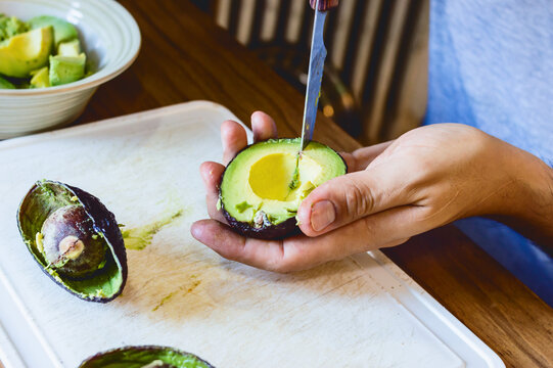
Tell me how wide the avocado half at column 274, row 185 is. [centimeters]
8.3 centimeters.

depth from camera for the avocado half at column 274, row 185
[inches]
24.2 inches.

